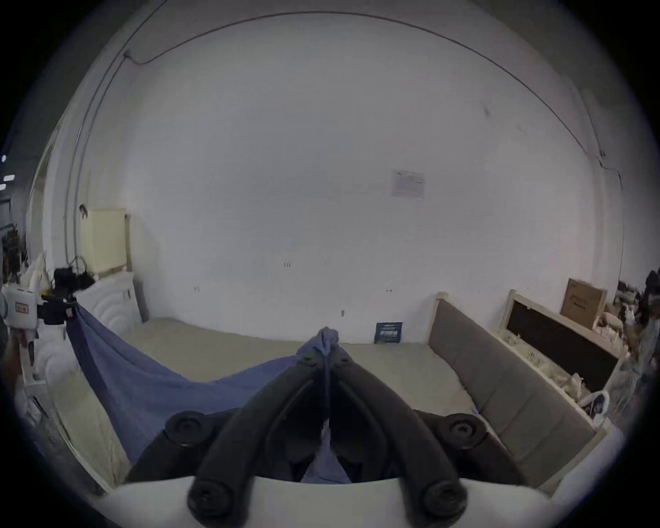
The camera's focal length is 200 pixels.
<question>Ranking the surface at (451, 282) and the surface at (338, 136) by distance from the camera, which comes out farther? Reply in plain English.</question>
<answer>When the surface at (451, 282) and the surface at (338, 136) are compared by camera distance, the farther is the surface at (451, 282).</answer>
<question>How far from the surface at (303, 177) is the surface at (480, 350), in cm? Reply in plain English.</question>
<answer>distance from the surface at (480, 350) to the surface at (303, 177) is roughly 122.5cm</answer>
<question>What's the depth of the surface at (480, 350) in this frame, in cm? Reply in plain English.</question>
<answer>From the viewpoint of this photo, the surface at (480, 350) is 62.6cm away.</answer>
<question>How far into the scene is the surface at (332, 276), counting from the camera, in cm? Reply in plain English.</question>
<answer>The camera is separated from the surface at (332, 276) by 111.0cm.</answer>
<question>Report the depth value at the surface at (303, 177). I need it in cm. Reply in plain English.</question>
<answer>Along the camera's viewing axis, the surface at (303, 177) is 100.7cm out.</answer>
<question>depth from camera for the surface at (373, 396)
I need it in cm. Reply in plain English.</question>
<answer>The photo places the surface at (373, 396) at a depth of 6.2cm.</answer>
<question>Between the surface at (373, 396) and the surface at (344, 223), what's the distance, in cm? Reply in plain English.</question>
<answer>The actual distance between the surface at (373, 396) and the surface at (344, 223) is close to 103.4cm.</answer>
